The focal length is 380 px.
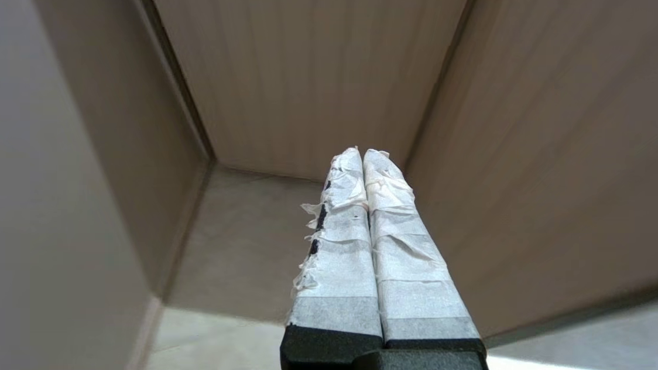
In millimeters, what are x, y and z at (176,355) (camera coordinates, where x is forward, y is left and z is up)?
(753, 305, -339)

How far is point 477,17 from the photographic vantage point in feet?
1.537

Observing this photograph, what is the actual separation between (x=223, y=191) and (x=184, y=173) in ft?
0.417

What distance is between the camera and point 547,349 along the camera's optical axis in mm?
793

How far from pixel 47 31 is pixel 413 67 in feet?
1.529

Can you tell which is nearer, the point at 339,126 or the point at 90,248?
the point at 90,248

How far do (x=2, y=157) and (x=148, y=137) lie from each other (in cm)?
28.8

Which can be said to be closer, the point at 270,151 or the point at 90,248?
the point at 90,248

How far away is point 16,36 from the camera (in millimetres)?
375

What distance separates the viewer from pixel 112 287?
613 mm

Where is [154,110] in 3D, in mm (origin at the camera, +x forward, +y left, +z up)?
(666, 306, 131)

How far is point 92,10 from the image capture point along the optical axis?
1.557ft

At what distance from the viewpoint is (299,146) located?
80.4 centimetres

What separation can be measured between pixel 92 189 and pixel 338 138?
43.0cm

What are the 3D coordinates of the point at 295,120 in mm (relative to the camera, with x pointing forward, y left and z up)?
(729, 64, 123)

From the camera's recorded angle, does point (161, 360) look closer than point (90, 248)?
No

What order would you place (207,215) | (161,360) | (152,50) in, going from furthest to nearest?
1. (207,215)
2. (161,360)
3. (152,50)

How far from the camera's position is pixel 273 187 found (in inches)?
37.37

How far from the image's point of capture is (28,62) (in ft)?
1.289

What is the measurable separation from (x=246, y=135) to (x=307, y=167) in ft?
0.520

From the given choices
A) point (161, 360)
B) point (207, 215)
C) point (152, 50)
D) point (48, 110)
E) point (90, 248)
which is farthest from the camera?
point (207, 215)

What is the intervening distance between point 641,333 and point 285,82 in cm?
91.4

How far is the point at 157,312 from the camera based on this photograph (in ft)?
2.560
